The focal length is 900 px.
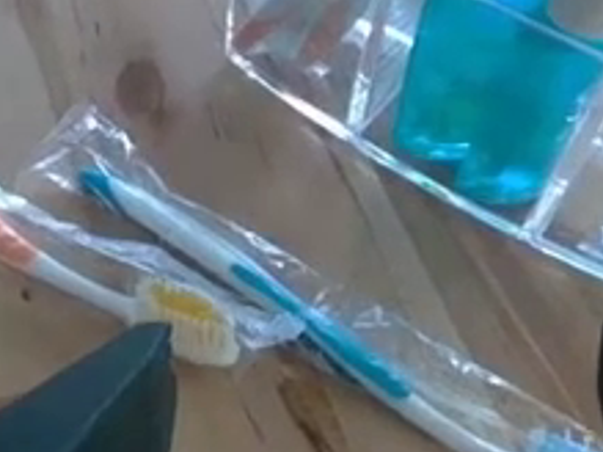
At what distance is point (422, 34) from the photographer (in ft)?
0.875

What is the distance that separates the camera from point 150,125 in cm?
29.3

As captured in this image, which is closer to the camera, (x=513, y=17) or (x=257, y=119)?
(x=513, y=17)

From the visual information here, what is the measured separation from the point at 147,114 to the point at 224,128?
0.085 ft

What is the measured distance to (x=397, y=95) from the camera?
0.297 meters

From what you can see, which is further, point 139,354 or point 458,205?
point 458,205

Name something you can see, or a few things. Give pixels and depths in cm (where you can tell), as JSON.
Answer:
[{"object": "clear plastic organizer", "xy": [535, 34]}, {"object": "blue toothbrush", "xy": [342, 343], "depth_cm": 24.5}]

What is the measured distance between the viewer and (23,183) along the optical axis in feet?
0.895

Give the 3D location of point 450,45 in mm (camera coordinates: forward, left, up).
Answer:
(262, -44, 54)

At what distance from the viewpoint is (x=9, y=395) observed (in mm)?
231

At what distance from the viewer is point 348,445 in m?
0.232

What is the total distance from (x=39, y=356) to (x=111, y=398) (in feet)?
0.545

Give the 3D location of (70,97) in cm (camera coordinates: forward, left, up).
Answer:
(29.7, 7.7, 4.3)

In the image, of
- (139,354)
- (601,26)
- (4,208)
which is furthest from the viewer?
(4,208)

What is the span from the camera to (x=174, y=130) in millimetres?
293

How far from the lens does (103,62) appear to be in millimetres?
308

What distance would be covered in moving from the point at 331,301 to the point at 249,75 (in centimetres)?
9.7

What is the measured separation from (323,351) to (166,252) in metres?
0.055
